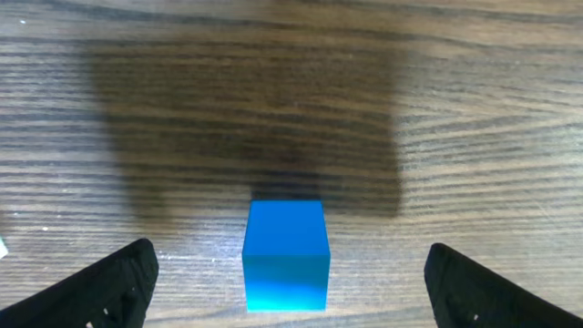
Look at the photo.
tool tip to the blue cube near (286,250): 14 mm
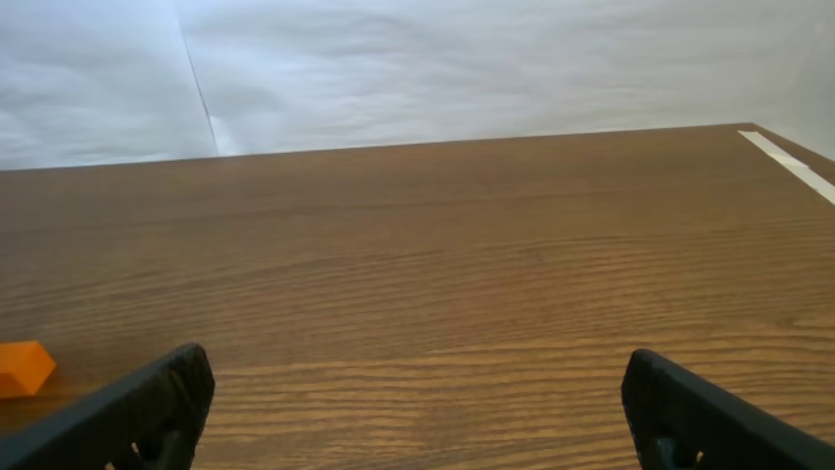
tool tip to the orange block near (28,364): 327 mm
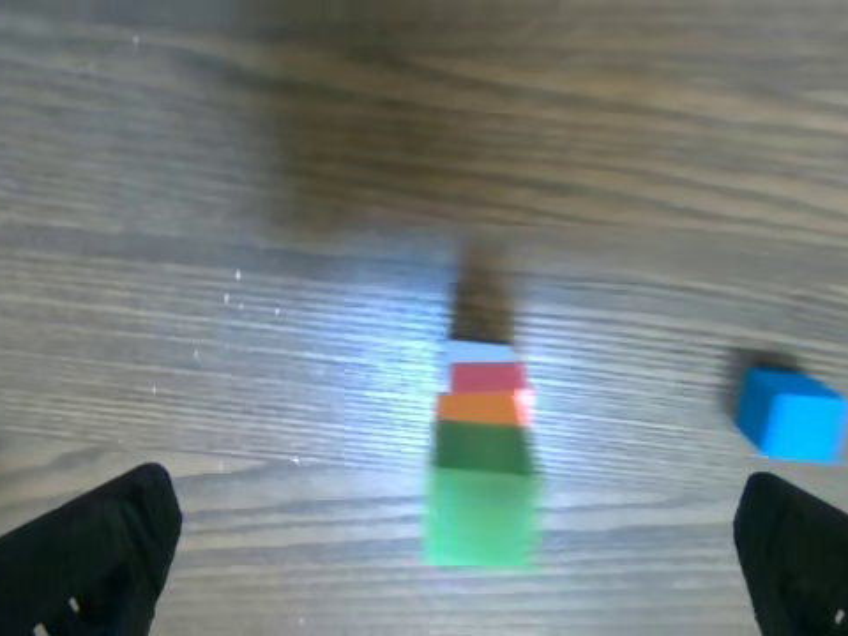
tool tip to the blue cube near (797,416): 168 mm
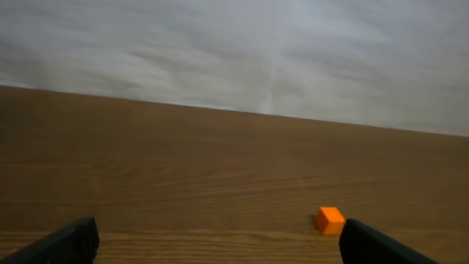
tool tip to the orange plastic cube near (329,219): 295 mm
